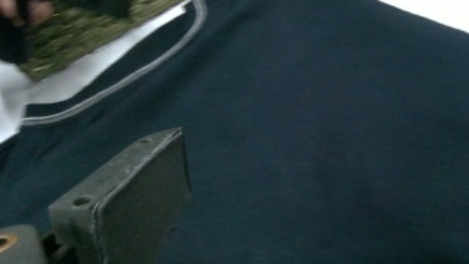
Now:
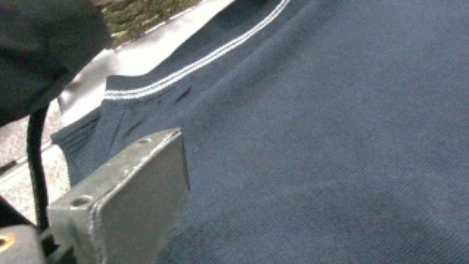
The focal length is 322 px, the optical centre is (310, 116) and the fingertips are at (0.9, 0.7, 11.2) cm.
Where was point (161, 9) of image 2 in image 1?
[84, 43]
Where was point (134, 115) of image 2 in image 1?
[50, 138]
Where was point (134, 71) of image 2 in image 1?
[53, 99]
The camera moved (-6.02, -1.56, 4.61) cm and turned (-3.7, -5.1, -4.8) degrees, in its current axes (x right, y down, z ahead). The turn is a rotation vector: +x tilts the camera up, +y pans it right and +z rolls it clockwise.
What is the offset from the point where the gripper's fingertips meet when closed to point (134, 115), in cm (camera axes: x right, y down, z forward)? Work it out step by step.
Same point in image 1: (50, 138)
Lens distortion: small
Corrected for the turn = (50, 138) rotated by (3.7, 5.1, 4.8) degrees = (94, 97)
Parallax in x = 94 - 134 = -40 px
Pixels from centre = 94 - 310 = -216 px
Depth = (focal length · move right - pixels from centre · move ahead) / parallax = (322 · (-6.02) - (-216) · 4.61) / (-40) = (-1938.44 - (-995.76)) / (-40) = -942.68 / (-40) = 23.6 cm
Right of the camera = (x - centre x) · depth / focal length = (134 - 310) · 23.6 / 322 = -12.9 cm
Down from the camera = (y - centre y) · depth / focal length = (115 - 116) · 23.6 / 322 = -0.1 cm
Offset = (right, down, depth) - fingertips = (-12.9, -0.1, 23.6) - (0.9, 0.7, 11.2) = (-13.8, -0.8, 12.4) cm
Is that point where the fingertips would close? no
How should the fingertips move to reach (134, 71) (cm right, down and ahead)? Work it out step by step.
Same point in image 1: (53, 99)
Lens distortion: small
Corrected for the turn = (53, 99) rotated by (3.7, 5.1, 4.8) degrees = (98, 61)
Parallax in x = 98 - 134 = -36 px
Pixels from centre = 98 - 310 = -212 px
Depth = (focal length · move right - pixels from centre · move ahead) / parallax = (322 · (-6.02) - (-212) · 4.61) / (-36) = (-1938.44 - (-977.32)) / (-36) = -961.12 / (-36) = 26.7 cm
Right of the camera ≈ -14.7 cm
Down from the camera ≈ -3.7 cm
Offset = (right, down, depth) - fingertips = (-14.7, -3.7, 26.7) - (0.9, 0.7, 11.2) = (-15.6, -4.4, 15.5) cm
Is that point where the fingertips would close? no
